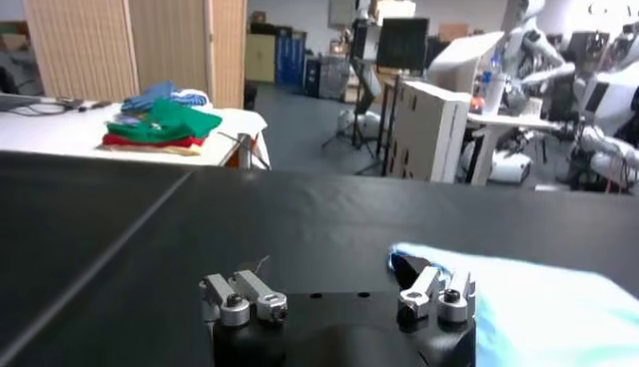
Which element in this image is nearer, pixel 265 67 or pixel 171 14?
pixel 171 14

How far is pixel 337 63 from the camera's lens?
19.476 ft

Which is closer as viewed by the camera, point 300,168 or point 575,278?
point 575,278

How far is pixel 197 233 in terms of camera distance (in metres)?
0.487

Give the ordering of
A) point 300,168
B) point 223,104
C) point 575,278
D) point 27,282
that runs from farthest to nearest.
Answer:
1. point 300,168
2. point 223,104
3. point 575,278
4. point 27,282

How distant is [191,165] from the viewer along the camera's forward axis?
715mm

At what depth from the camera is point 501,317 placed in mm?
348

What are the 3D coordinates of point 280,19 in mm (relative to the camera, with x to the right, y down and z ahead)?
(-813, -3376, 6683)

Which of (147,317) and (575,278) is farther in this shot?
(575,278)

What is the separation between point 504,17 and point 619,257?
276.44 inches

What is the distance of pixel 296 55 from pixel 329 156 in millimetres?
4426

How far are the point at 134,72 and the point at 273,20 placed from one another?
17.559 ft

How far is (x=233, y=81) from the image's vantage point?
241.4cm

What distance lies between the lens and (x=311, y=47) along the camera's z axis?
6.805 metres

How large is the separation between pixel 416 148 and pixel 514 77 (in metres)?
1.739

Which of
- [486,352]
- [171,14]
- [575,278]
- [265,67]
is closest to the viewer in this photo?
[486,352]

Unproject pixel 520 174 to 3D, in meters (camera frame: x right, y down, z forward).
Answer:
(1.750, -0.091, 2.837)

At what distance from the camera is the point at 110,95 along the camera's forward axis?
6.681 ft

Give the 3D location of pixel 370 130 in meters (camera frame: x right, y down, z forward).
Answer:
(0.591, -0.628, 3.798)

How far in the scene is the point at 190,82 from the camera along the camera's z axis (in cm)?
208.7

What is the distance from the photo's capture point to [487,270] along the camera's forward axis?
42.8cm

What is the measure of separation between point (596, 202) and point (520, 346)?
552 mm

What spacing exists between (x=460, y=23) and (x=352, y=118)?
3870mm
